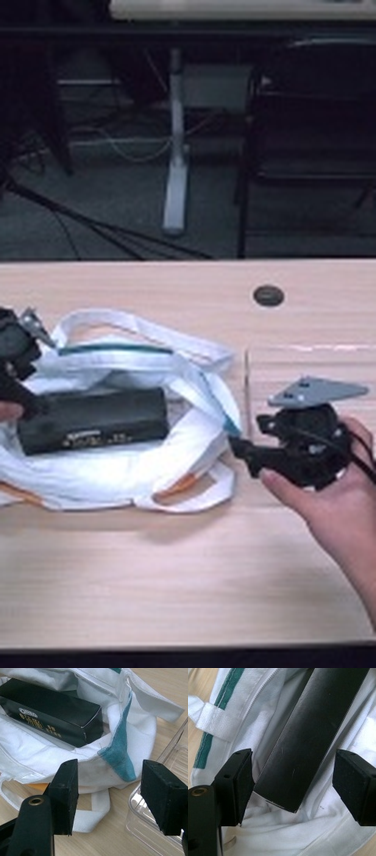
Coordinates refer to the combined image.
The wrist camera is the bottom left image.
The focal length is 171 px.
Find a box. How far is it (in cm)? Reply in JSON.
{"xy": [51, 711], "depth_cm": 23.8}
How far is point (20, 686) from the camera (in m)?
0.28
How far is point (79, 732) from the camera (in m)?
0.23
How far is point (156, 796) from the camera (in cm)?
8.3
